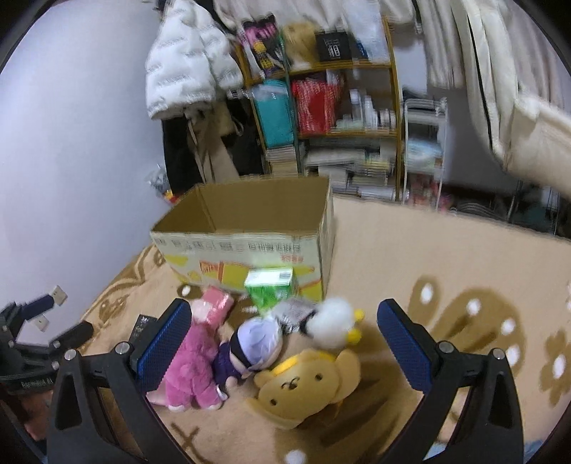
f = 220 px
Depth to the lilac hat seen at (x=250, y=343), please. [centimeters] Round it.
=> 20 centimeters, roughly.
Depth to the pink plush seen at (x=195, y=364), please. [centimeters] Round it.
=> 20 centimeters, roughly.
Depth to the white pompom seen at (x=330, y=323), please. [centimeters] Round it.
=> 21 centimeters, roughly.
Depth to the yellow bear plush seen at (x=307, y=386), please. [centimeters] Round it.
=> 16 centimeters, roughly.
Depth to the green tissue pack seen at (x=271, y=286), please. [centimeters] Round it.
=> 22 centimeters, roughly.
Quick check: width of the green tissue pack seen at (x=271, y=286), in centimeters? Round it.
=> My estimate is 4 centimeters.
